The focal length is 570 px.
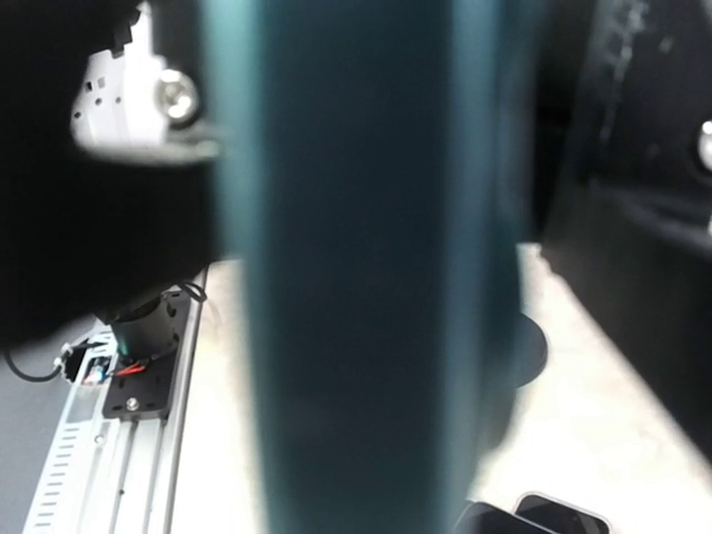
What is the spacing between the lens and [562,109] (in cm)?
7.9

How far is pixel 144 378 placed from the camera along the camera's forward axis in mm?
559

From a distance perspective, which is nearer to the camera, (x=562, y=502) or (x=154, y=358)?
(x=562, y=502)

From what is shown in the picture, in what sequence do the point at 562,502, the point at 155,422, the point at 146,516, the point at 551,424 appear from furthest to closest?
the point at 155,422, the point at 551,424, the point at 146,516, the point at 562,502

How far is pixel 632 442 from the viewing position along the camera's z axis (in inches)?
17.72

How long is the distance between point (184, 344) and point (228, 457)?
0.571 ft

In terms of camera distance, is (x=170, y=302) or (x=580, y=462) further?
(x=170, y=302)

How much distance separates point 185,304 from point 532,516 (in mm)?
462

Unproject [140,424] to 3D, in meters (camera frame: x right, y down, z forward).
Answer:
(-0.203, 0.152, 0.520)

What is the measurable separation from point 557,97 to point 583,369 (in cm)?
50.5

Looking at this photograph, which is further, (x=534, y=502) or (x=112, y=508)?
(x=112, y=508)

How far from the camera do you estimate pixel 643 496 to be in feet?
1.328

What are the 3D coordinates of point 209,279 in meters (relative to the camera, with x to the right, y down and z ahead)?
(-0.180, 0.016, 0.713)

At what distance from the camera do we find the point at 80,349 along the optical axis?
0.622 m

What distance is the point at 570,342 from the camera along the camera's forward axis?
0.561 m

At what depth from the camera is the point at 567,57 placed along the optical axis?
0.256 feet

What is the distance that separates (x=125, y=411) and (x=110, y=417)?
0.018m

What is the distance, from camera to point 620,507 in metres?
0.400

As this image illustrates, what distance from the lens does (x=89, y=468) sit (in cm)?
47.5

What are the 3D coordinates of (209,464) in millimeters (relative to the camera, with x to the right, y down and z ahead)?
(-124, 173, 478)

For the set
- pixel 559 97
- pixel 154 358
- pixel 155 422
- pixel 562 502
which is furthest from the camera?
pixel 154 358

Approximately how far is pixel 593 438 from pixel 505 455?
80mm

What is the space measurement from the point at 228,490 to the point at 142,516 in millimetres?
75
